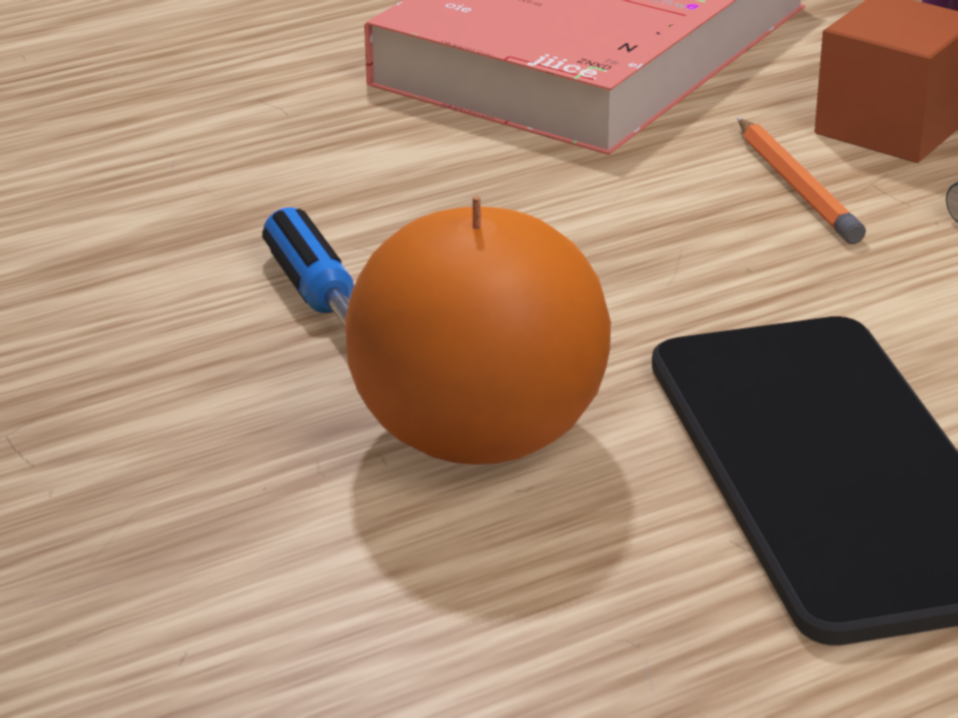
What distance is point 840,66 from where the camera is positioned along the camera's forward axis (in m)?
0.853

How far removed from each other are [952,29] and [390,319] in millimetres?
314

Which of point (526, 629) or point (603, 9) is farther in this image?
point (603, 9)

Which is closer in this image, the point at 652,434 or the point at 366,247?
the point at 652,434

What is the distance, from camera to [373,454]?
689mm

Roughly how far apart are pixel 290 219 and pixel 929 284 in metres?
0.229

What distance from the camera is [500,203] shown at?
2.717 feet

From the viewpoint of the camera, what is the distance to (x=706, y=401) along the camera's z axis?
69.8 cm

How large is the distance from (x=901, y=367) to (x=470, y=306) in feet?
0.562

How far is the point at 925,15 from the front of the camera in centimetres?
86.0

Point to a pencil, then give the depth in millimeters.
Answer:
(803, 182), 824 millimeters

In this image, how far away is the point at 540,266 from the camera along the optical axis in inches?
25.51

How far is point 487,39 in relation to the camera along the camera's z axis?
2.903 ft

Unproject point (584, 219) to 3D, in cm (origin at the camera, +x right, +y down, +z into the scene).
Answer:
(3.9, -5.2, 81.7)

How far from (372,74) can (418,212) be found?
11.4cm

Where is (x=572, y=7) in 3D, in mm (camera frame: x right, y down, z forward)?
(39, -147, 911)

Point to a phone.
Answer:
(825, 472)

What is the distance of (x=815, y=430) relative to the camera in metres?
0.684

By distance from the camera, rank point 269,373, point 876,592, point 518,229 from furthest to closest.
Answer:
point 269,373, point 518,229, point 876,592
